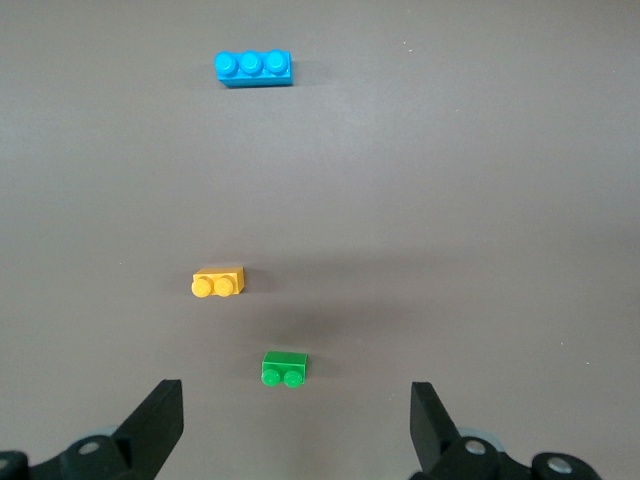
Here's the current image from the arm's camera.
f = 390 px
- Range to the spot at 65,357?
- Looks like 23.8 inches.
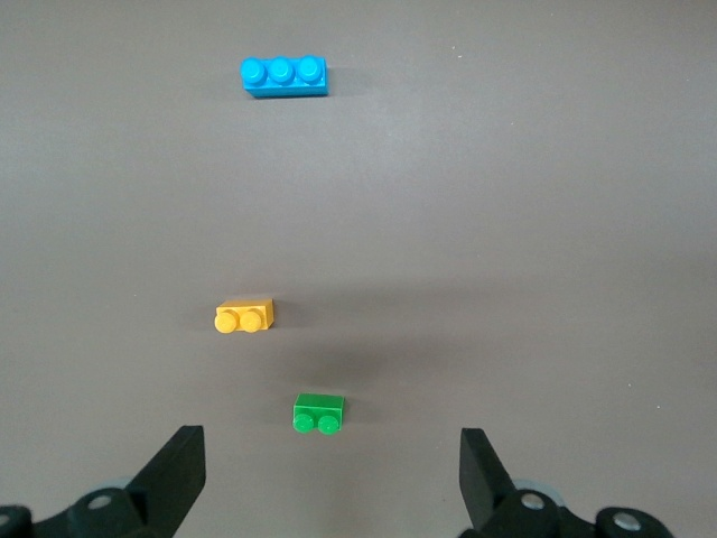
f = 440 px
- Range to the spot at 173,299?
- Looks like 22.7 inches.
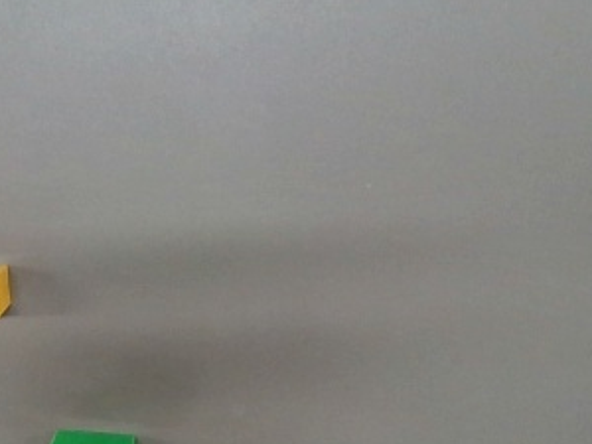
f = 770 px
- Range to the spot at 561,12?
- Looks like 22.6 inches.
